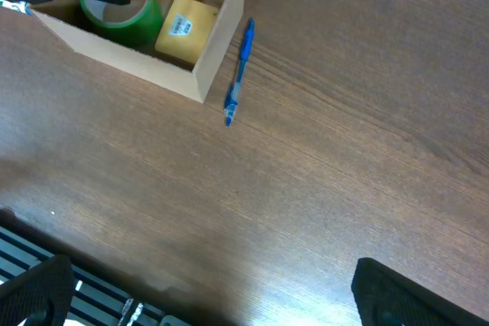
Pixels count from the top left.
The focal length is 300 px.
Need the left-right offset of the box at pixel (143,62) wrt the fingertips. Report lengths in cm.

Close to 7.9 cm left.

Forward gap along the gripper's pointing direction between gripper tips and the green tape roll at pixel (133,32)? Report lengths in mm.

It's 325 mm.

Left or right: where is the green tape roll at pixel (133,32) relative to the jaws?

That's left.

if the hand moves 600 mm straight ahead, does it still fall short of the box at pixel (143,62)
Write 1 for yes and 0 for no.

0

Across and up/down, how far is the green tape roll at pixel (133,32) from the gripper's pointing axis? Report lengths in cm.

You'd move 10.3 cm left and 6.7 cm up.

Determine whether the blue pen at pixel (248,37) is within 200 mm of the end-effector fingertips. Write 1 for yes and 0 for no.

0

